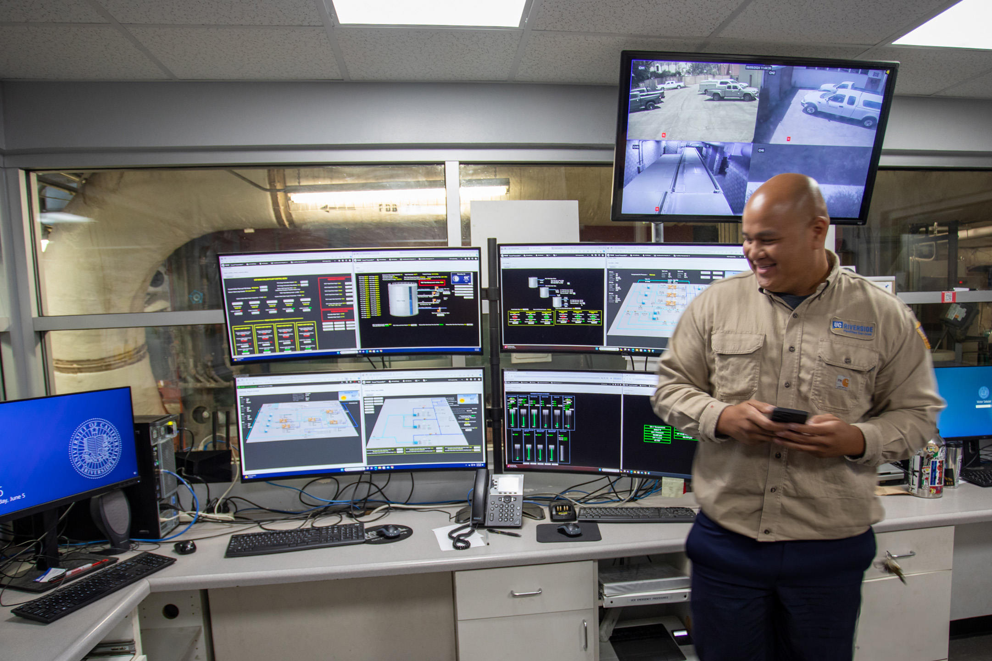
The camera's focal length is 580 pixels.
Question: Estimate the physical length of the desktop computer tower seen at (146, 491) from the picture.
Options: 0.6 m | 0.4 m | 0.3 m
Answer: 0.4 m

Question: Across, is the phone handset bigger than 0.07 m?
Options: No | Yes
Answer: No

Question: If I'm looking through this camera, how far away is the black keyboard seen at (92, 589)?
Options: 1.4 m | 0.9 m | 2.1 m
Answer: 1.4 m

